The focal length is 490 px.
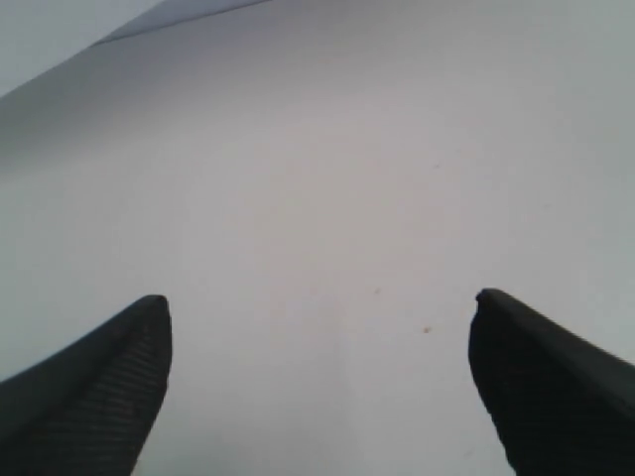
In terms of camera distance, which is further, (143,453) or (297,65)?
(297,65)

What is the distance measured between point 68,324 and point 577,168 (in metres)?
0.257

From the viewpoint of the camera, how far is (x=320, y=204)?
0.248 metres

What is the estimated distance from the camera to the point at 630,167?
22.8cm

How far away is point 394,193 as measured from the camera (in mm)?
243

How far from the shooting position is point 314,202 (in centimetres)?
24.9

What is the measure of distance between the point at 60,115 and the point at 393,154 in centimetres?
20.7

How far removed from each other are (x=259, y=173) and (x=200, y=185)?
0.033 meters

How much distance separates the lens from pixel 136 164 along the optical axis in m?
0.279

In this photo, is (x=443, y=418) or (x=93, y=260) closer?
(x=443, y=418)

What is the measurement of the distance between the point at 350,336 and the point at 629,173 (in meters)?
0.148

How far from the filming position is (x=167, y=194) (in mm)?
266

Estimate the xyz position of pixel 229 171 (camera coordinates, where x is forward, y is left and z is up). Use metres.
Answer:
(0.266, 0.047, 0.025)

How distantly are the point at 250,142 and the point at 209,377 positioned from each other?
0.125m

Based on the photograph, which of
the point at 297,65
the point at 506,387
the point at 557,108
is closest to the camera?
the point at 506,387

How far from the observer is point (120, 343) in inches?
3.57

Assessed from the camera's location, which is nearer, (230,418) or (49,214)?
(230,418)

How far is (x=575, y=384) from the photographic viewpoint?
0.257 feet

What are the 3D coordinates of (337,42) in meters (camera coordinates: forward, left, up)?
(0.293, -0.013, 0.104)

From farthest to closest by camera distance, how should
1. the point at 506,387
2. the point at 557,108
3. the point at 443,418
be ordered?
the point at 557,108 → the point at 443,418 → the point at 506,387

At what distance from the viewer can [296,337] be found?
0.221 metres

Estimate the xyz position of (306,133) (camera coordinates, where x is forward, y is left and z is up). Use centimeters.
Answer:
(26.8, 0.5, 4.6)
